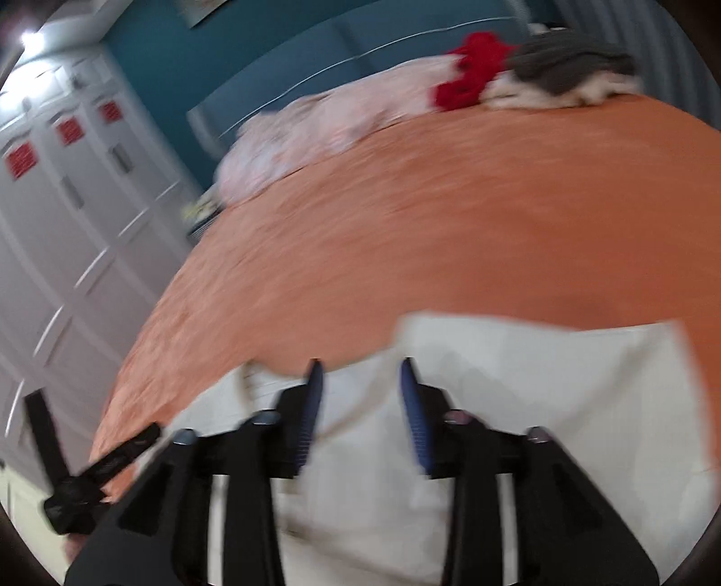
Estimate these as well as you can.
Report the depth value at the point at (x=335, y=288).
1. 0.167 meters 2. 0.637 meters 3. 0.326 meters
3
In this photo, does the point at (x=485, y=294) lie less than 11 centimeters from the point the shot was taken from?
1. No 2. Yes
1
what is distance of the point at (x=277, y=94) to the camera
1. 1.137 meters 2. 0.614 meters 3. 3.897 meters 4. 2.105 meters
1
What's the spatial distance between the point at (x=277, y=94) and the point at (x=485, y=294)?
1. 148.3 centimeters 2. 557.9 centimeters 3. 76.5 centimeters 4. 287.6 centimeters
1
